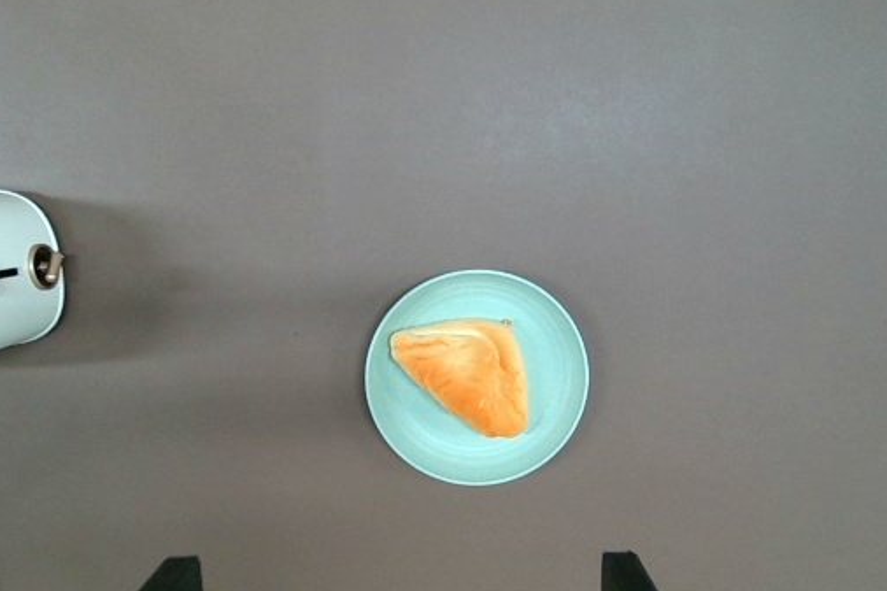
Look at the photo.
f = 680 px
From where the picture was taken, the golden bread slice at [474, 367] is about 577 millimeters away.
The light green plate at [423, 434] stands 19 millimeters high.
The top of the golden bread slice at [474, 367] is 47 millimeters above the table.
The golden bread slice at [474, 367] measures 100 millimeters across.
